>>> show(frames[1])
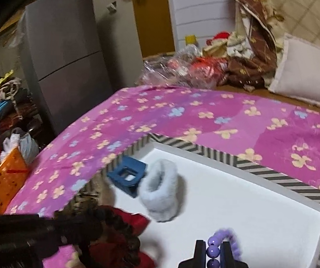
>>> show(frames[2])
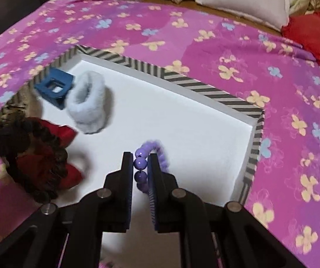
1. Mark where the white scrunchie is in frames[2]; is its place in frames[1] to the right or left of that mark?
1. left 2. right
2
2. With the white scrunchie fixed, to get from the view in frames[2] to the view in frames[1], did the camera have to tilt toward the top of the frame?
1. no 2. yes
2
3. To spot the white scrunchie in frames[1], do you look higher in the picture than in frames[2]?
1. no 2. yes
1
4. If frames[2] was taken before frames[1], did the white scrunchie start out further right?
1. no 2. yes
1
